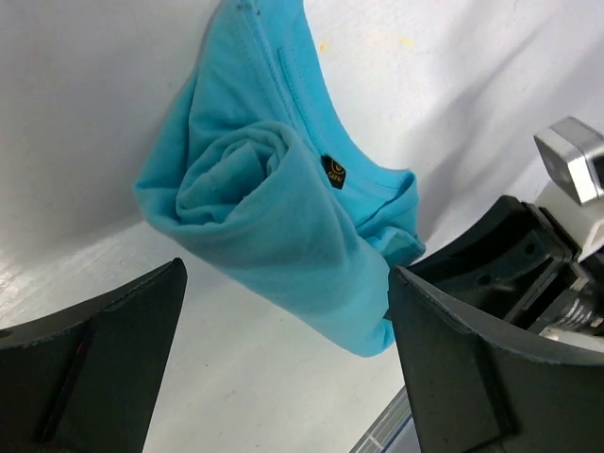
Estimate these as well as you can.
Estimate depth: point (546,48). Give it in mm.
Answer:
357
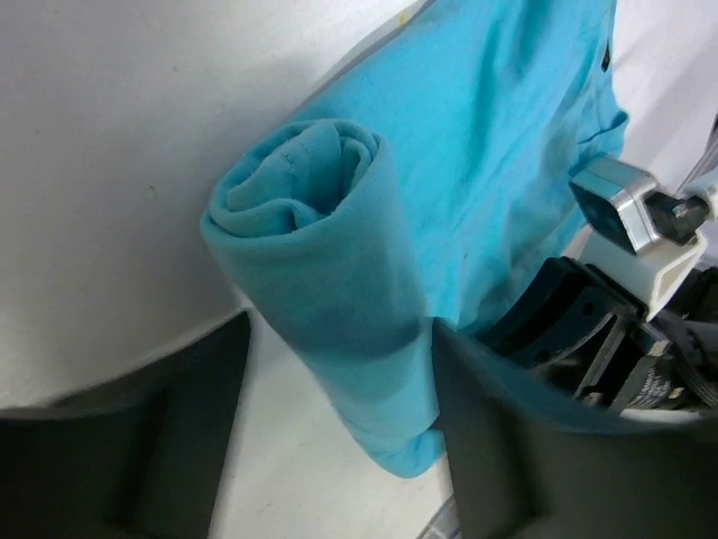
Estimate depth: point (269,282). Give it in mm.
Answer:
113
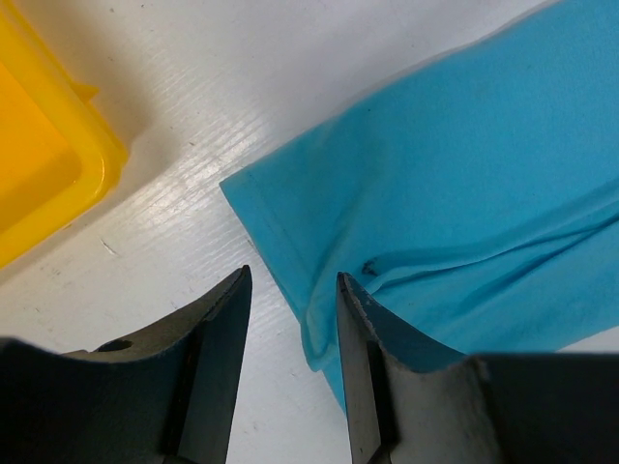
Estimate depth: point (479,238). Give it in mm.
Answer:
233
